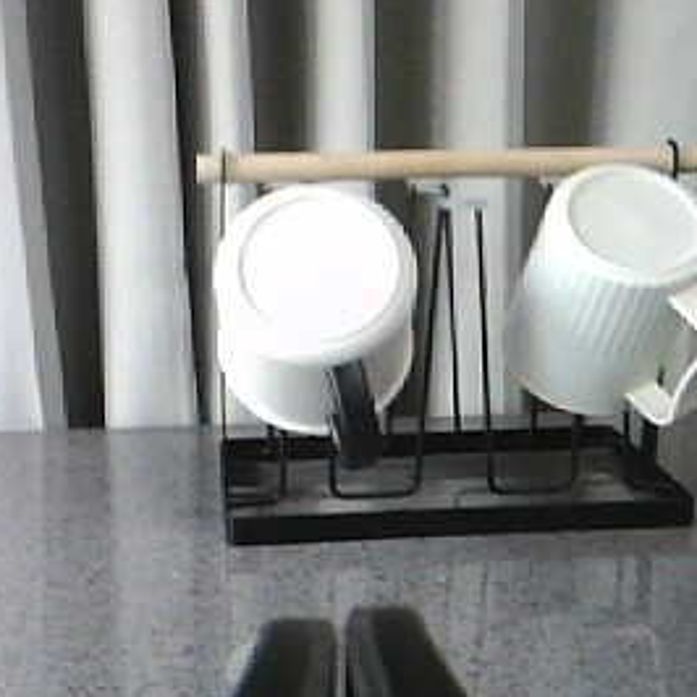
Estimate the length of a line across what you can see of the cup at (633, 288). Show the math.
Real size ~ 11.5 cm
Opposite edges: (588, 412), (674, 182)
Apparent size = sqrt((674 - 588)**2 + (412 - 182)**2) = 246 px
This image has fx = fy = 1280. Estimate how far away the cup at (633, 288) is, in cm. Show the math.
Distance from the camera = focal length * real size / apparent size = 1280 * 11.5 / 246 = 59.8 cm
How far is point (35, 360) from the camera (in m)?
0.770
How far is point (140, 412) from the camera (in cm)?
78.9
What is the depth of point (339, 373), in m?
0.538
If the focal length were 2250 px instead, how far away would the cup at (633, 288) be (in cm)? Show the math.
Distance from the camera = focal length * real size / apparent size = 2250 * 11.5 / 246 = 105.2 cm
